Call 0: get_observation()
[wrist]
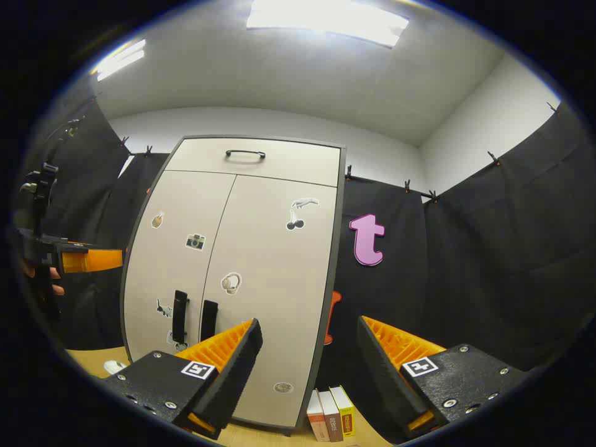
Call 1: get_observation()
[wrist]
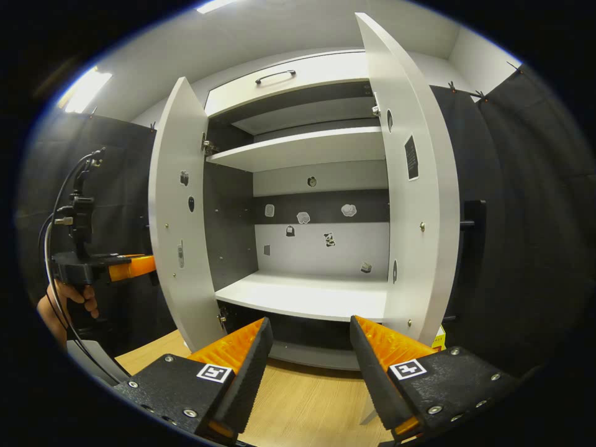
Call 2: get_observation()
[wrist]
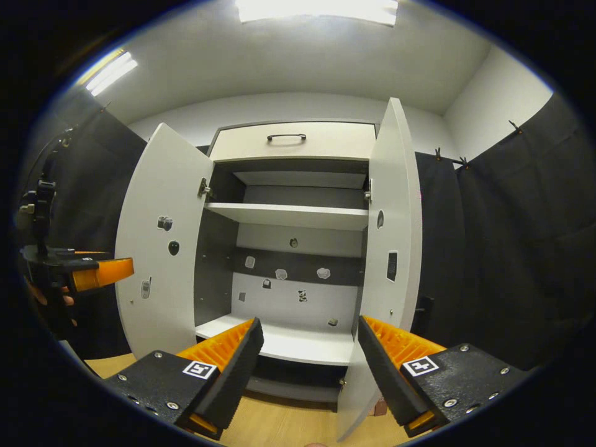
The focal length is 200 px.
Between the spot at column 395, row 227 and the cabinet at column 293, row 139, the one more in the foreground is the spot at column 395, row 227.
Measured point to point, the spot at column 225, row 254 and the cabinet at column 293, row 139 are forty-eight centimetres apart.
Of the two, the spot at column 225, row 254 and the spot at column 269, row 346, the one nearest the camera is the spot at column 269, row 346.
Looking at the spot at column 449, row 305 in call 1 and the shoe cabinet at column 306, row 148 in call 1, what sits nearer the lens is the shoe cabinet at column 306, row 148 in call 1.
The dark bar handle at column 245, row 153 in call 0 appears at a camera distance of fifty-five centimetres.
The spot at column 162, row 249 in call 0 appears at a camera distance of forty centimetres.
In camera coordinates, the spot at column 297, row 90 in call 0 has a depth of one hundred seventy-eight centimetres.
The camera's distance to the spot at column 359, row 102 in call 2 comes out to one hundred seventy-seven centimetres.
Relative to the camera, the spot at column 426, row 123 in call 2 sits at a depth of one hundred sixty-seven centimetres.
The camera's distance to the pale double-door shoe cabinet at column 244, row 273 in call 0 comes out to forty-one centimetres.
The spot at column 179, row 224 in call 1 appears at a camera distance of thirty-eight centimetres.
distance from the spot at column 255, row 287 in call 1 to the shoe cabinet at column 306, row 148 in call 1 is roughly forty-six centimetres
